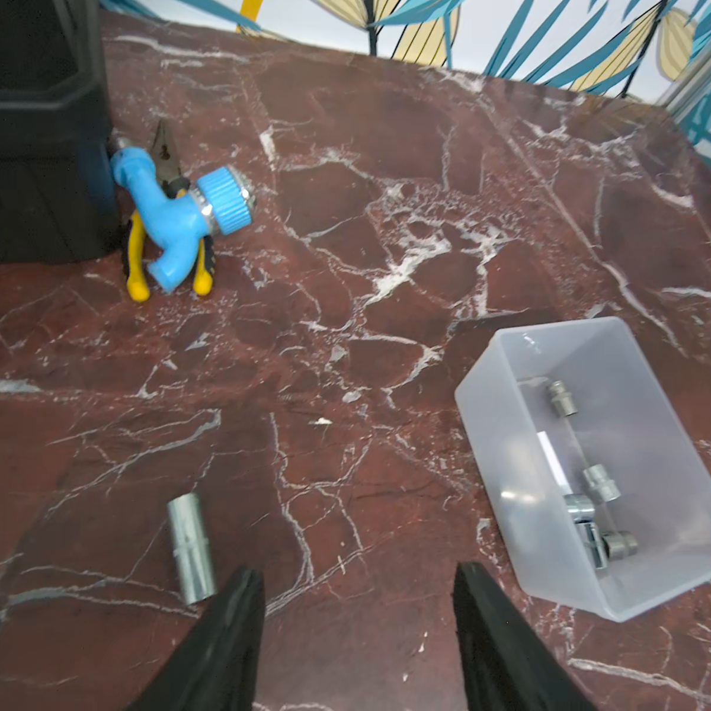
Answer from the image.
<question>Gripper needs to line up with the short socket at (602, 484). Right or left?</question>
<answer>right</answer>
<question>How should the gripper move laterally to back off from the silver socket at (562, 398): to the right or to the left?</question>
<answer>left</answer>
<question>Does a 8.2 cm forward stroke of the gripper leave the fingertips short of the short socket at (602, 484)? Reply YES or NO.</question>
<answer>YES</answer>
